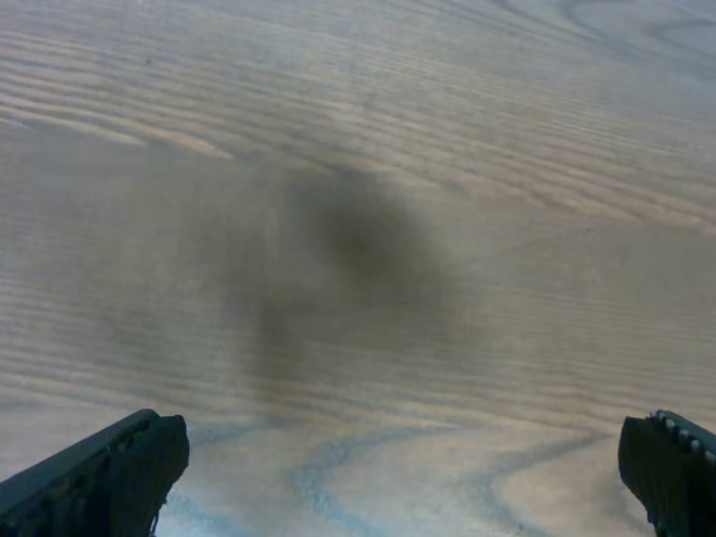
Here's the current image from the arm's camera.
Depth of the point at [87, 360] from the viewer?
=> 12.0in
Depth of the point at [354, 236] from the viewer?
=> 14.1in
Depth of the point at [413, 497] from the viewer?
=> 11.7in
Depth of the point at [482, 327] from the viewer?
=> 13.6in
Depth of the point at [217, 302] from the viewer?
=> 12.9in
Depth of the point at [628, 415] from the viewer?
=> 13.2in
